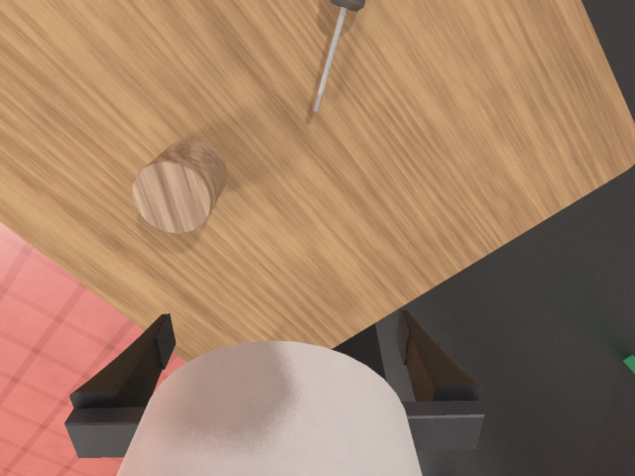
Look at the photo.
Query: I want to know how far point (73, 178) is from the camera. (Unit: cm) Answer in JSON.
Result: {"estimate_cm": 28.0}
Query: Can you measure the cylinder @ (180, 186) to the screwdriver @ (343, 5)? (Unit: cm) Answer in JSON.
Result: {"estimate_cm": 13.4}
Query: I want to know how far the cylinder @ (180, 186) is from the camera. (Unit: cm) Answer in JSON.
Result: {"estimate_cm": 23.0}
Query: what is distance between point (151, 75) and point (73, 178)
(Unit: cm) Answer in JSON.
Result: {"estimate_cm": 9.5}
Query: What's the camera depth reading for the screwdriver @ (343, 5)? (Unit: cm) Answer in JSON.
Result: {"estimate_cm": 21.5}
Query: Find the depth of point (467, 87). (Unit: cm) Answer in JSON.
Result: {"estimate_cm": 25.3}
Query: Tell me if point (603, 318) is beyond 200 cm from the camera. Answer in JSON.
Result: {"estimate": false}
